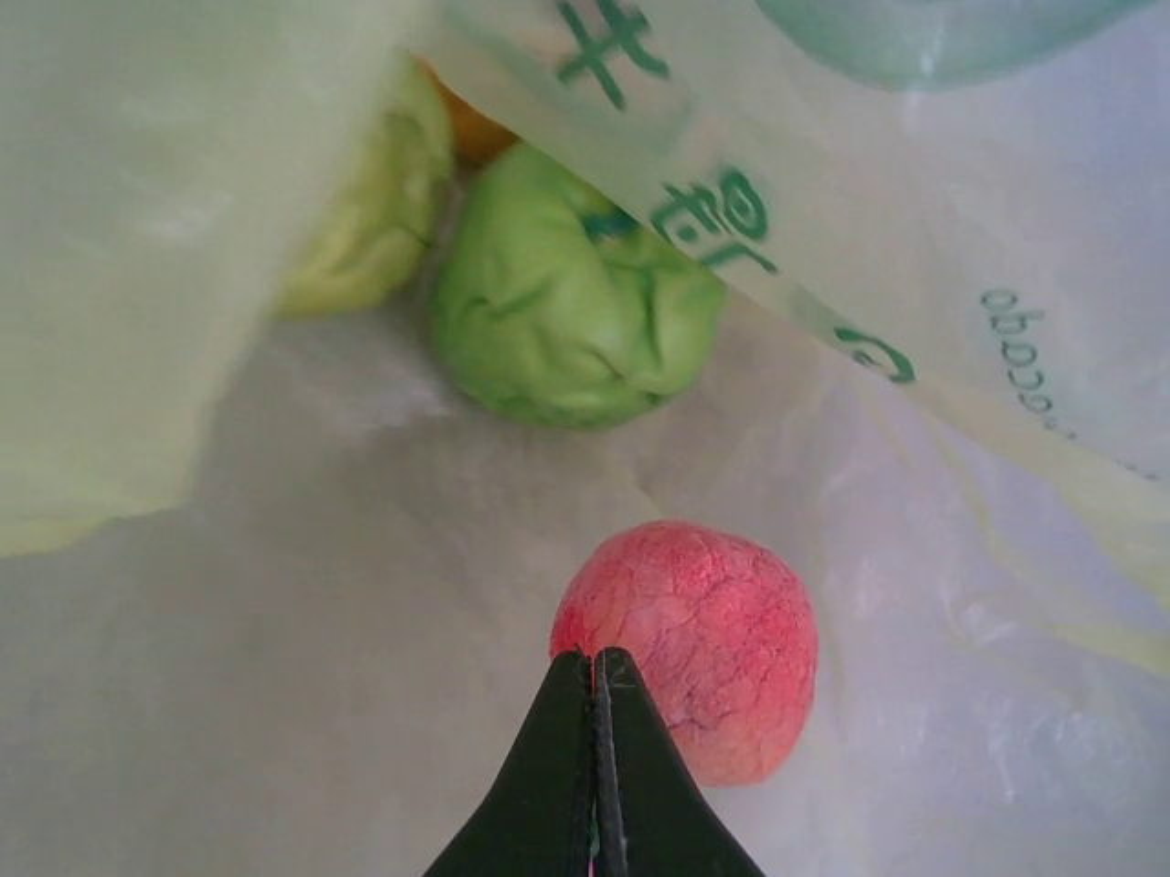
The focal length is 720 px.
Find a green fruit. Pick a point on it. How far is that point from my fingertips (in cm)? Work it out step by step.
Where the fingertips would meet: pixel (592, 688), depth ≈ 9.6 cm
Green fruit: pixel (567, 293), depth ≈ 13.9 cm
Ahead = object depth − fingertip depth = 13.9 − 9.6 = 4.3 cm
Right of the fingertips ≈ -0.4 cm
Down from the fingertips ≈ -6.2 cm
Total distance = √(ahead² + right² + down²) = √(4.3² + (-0.4)² + (-6.2)²) = 7.6 cm
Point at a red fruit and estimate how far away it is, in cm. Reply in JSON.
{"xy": [704, 649], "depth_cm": 10.7}
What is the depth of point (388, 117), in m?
0.132
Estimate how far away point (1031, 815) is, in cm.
24.0
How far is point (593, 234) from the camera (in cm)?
14.4
